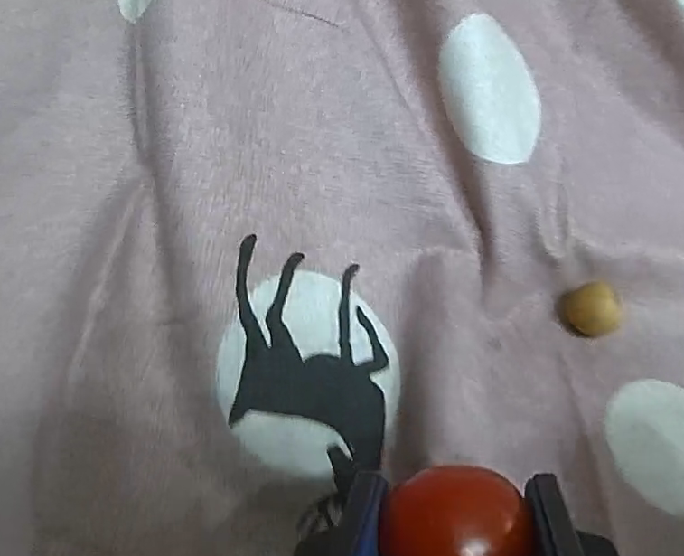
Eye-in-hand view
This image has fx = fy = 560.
camera proximity the pink spotted blanket at (371, 122) vs the red tomato at (457, 538):
The red tomato
farthest of the spot at (373, 550) and the spot at (98, 124):
The spot at (98, 124)
direct distance the spot at (591, 446)–the pink spotted blanket at (371, 122):
159 mm
the spot at (591, 446) depth from viewpoint:
201 mm
depth reading for the spot at (303, 319):
196 mm
